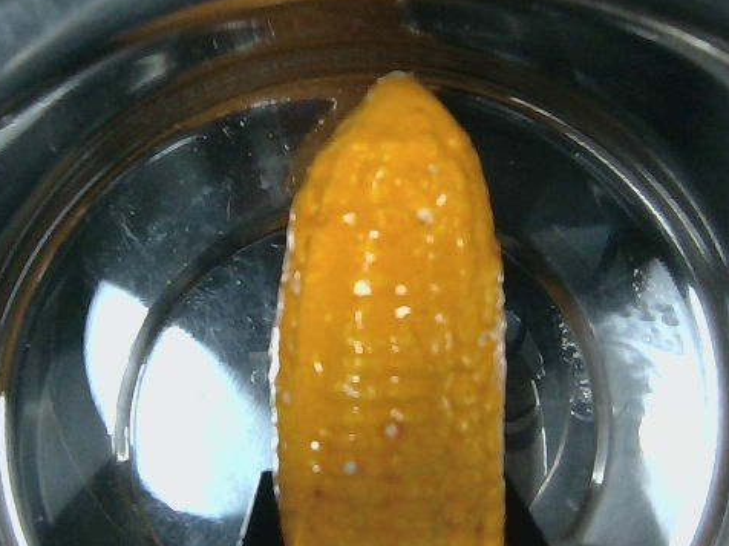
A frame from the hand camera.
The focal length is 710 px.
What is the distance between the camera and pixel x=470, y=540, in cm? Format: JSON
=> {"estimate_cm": 12.5}
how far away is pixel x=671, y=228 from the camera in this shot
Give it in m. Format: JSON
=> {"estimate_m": 0.170}
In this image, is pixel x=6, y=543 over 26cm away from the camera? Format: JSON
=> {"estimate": false}
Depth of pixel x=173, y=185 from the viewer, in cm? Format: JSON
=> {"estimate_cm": 17.0}
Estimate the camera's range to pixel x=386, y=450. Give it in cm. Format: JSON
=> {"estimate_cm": 11.8}
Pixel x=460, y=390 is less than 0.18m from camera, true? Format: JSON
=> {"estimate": true}
